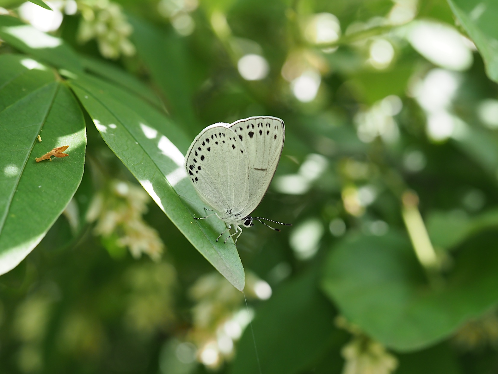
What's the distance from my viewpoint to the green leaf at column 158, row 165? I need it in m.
Approximately 0.092 m.
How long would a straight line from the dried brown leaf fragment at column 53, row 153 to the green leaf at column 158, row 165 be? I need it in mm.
Approximately 14 mm.
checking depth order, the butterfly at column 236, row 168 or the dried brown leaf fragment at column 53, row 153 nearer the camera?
The dried brown leaf fragment.
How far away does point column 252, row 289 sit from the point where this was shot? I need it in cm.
Approximately 13.5 cm.
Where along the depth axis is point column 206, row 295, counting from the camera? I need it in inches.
Approximately 5.4 in.
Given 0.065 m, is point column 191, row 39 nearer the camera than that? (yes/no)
No.
